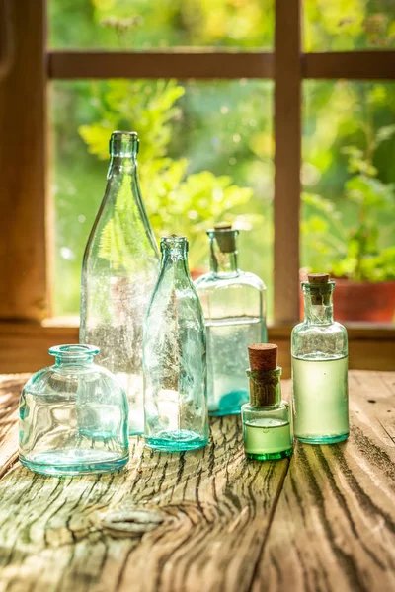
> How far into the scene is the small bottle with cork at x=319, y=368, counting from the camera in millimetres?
1180
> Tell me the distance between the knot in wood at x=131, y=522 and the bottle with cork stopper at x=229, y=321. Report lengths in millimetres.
332
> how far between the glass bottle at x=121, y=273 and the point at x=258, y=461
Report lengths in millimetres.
220
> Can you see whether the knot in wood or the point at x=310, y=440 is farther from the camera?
point at x=310, y=440
